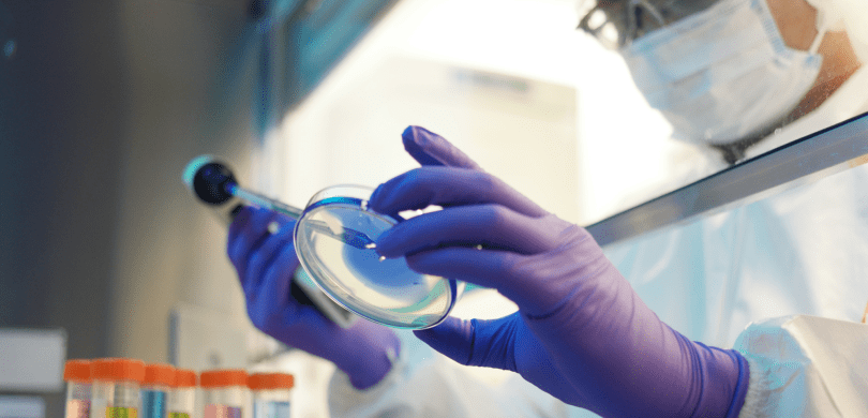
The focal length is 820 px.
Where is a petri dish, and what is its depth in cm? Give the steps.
Position in the image: (363, 268)
Endpoints: (305, 208), (436, 324)
Apparent size = sqrt((436 - 305)^2 + (324 - 208)^2) = 175 px
Real size: about 8.2 cm
Depth = focal length * real size / apparent size = 820 * 8.2 / 175 = 38.4 cm
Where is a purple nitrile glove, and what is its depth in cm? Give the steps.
Position in the image: (292, 316)
Endpoints: (229, 226), (377, 381)
Apparent size = sqrt((377 - 229)^2 + (381 - 226)^2) = 214 px
Real size: about 16.1 cm
Depth = focal length * real size / apparent size = 820 * 16.1 / 214 = 61.7 cm
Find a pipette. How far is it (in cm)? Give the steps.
Position in the image: (227, 188)
Endpoints: (186, 170), (375, 245)
Apparent size = sqrt((375 - 186)^2 + (245 - 170)^2) = 203 px
Real size: about 15.0 cm
Depth = focal length * real size / apparent size = 820 * 15.0 / 203 = 60.6 cm
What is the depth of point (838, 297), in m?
0.461
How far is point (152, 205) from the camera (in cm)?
82.2
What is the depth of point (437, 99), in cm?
81.3
